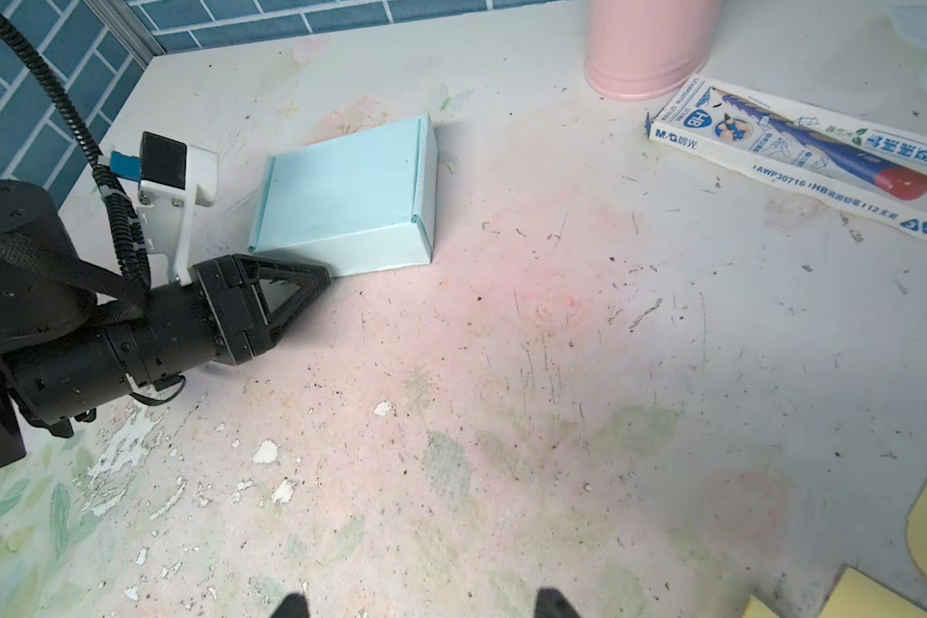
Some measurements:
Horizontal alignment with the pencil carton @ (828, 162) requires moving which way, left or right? Right
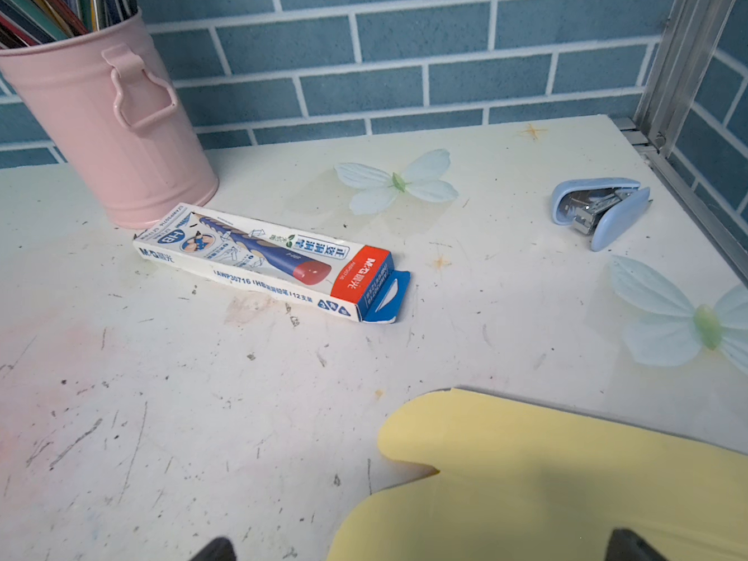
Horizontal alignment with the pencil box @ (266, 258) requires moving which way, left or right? Left
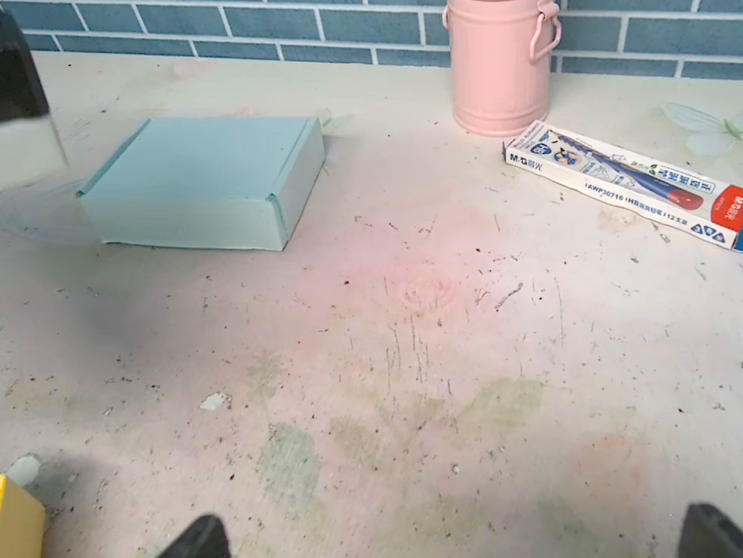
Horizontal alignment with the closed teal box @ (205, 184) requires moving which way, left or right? Left
